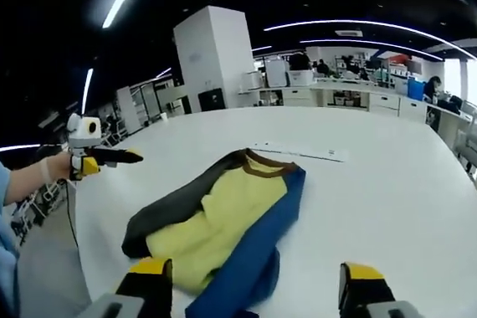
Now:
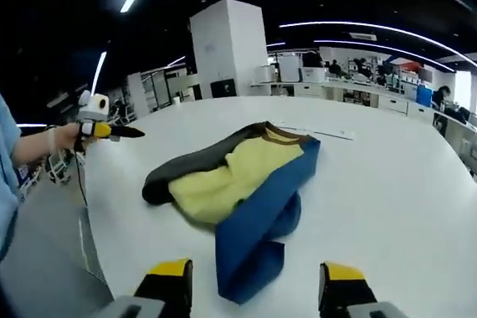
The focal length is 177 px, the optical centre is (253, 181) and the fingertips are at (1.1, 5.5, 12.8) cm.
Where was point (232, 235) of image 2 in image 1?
[205, 313]
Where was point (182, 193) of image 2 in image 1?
[159, 253]
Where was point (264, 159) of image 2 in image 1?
[244, 200]
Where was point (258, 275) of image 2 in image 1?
out of view
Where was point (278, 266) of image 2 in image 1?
out of view
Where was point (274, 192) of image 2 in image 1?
[251, 256]
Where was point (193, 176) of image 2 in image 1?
[170, 229]
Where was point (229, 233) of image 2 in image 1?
[202, 311]
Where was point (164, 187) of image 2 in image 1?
[142, 241]
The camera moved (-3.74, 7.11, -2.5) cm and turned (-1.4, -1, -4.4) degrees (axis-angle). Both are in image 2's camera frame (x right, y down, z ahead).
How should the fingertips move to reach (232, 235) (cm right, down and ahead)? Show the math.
In image 1: (205, 313)
Lens distortion: too large to triangulate
Depth: about 15.2 cm
Right of the camera: about -1.9 cm
Down from the camera: about 4.9 cm
From the fingertips = (right, down, depth) - fingertips = (-1.9, 4.9, 15.2) - (1.1, 5.5, 12.8) = (-3.0, -0.6, 2.4) cm
Would the fingertips close on that exact spot? no
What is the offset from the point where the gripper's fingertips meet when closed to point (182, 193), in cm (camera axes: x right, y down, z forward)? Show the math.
In image 1: (159, 253)
Lens distortion: too large to triangulate
Depth: about 26.6 cm
Right of the camera: about -11.4 cm
Down from the camera: about 2.0 cm
From the fingertips = (right, down, depth) - fingertips = (-11.4, 2.0, 26.6) - (1.1, 5.5, 12.8) = (-12.5, -3.5, 13.8) cm
Would the fingertips close on that exact spot? no
